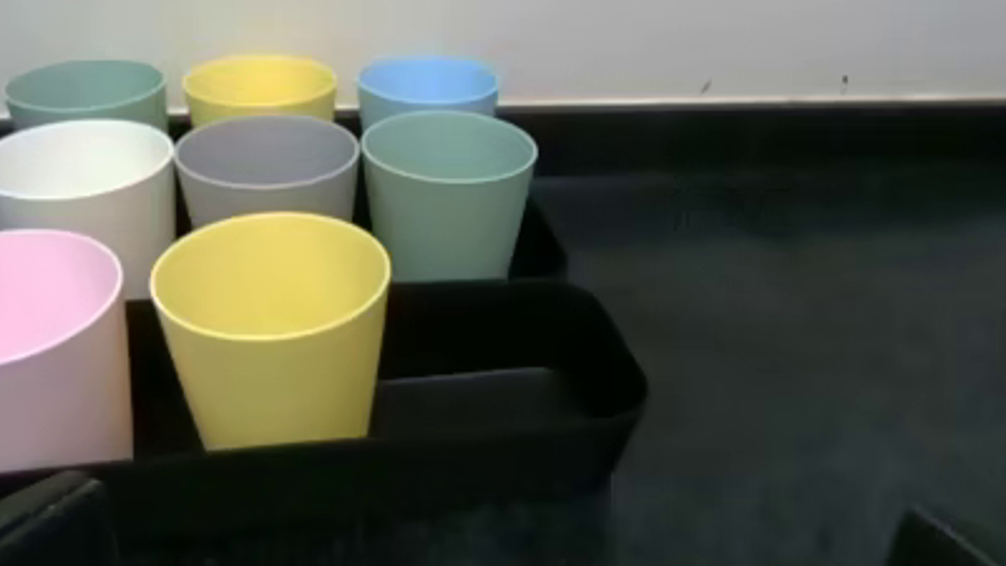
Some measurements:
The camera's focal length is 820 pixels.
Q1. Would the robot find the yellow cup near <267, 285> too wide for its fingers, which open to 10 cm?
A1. No.

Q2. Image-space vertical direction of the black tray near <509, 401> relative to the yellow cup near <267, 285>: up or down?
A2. Down.

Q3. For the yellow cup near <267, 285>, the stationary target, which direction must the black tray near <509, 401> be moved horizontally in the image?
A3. Left.

